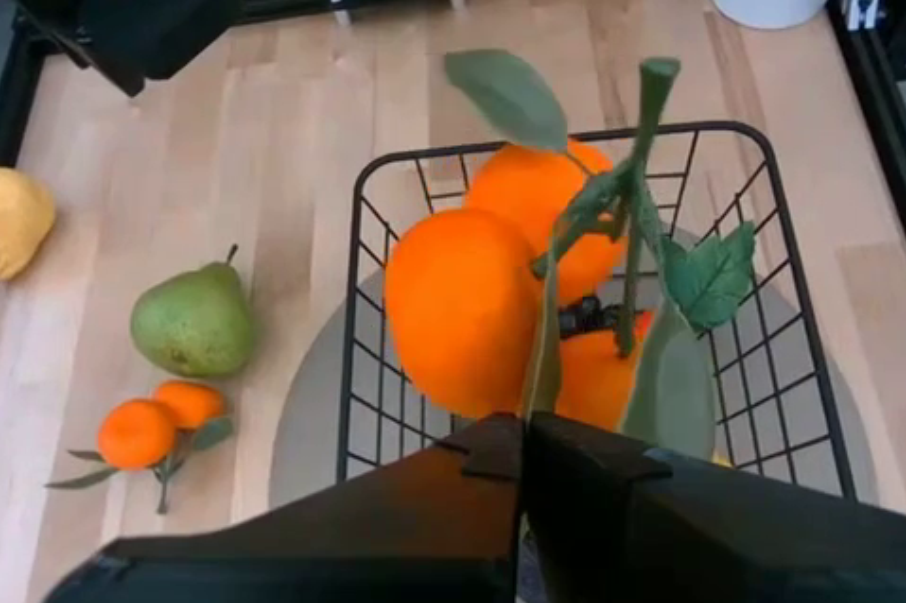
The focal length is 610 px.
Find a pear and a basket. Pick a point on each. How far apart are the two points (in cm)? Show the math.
Pear: at (190, 318), depth: about 39.2 cm
Basket: at (712, 171), depth: about 45.8 cm
Offset across the image: about 38.0 cm
Depth offset = 45.8 - 39.2 = 6.6 cm
Total distance = sqrt(offset across the image^2 + depth offset^2) = sqrt(38.0^2 + 6.6^2) = 38.6 cm
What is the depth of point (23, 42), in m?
0.589
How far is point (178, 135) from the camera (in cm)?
54.5
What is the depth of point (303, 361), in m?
0.445
